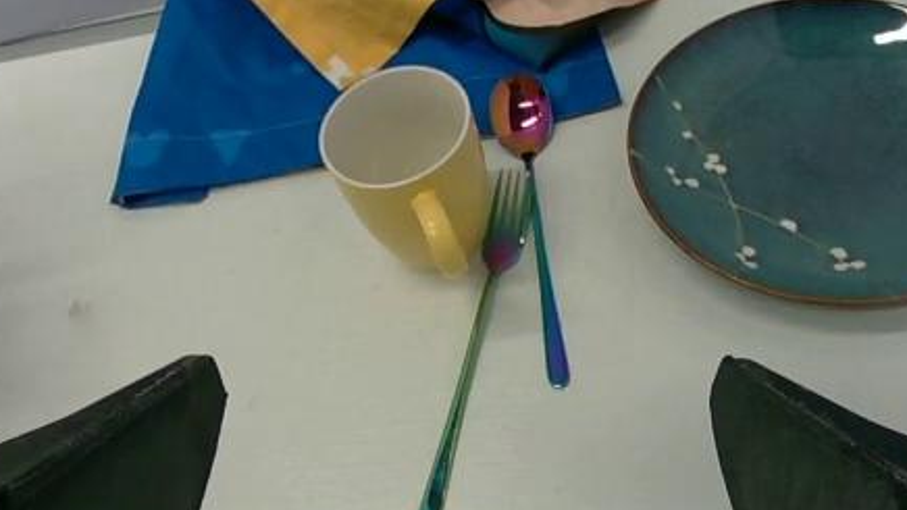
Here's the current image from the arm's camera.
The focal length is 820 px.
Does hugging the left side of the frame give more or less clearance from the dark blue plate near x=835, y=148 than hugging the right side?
more

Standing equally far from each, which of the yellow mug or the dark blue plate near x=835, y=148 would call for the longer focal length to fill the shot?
the yellow mug

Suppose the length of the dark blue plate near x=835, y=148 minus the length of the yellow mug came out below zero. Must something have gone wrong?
yes

